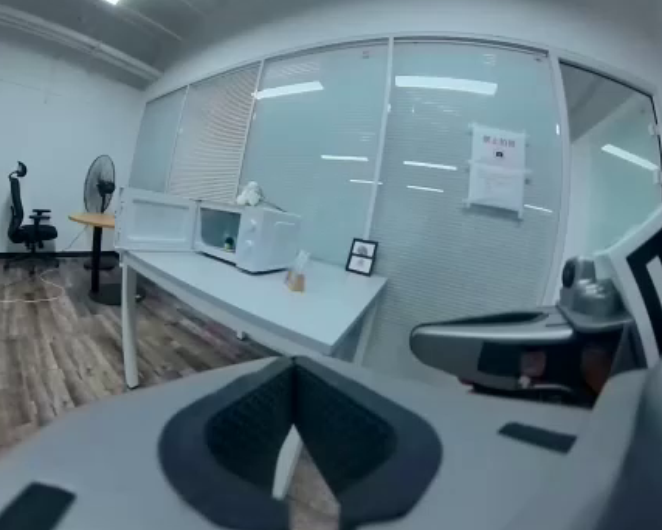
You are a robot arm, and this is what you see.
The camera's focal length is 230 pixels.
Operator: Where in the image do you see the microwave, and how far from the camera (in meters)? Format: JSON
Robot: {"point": [242, 234], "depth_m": 0.83}
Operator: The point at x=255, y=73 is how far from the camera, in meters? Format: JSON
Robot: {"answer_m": 1.61}
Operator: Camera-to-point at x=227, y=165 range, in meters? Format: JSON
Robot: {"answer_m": 1.76}
